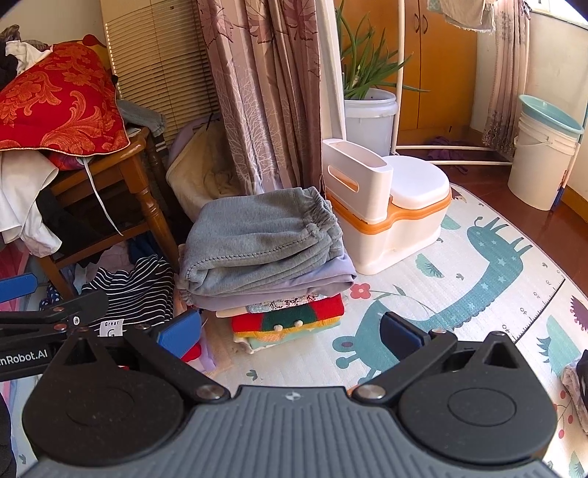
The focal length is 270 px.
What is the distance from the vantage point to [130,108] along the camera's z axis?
1.919 feet

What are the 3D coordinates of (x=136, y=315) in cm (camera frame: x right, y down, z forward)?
(-24.9, 10.7, 38.4)

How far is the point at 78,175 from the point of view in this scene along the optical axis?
0.413 meters

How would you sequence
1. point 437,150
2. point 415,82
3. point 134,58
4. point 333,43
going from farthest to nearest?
point 437,150, point 415,82, point 134,58, point 333,43

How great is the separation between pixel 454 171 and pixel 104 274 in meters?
1.408

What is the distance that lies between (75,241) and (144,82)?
0.553m

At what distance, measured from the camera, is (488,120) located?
1100 mm

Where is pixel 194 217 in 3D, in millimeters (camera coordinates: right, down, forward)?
(-236, -77, 644)

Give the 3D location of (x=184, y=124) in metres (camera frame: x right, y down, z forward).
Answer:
(-0.361, -0.421, 0.812)

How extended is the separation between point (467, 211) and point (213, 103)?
994 mm

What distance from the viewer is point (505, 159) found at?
3.644 feet

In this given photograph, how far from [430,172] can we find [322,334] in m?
0.569

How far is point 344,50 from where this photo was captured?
2.941 feet

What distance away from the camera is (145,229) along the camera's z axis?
585mm

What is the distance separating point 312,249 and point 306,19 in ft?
1.504

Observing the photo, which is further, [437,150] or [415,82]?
[437,150]

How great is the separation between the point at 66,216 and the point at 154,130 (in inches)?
11.96

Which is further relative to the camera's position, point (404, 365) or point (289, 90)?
point (289, 90)

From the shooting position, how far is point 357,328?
59.9cm

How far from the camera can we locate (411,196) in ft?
2.111

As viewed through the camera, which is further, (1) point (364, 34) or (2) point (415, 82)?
(2) point (415, 82)

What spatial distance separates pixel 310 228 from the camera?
0.382 m

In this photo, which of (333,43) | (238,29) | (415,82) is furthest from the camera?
(415,82)
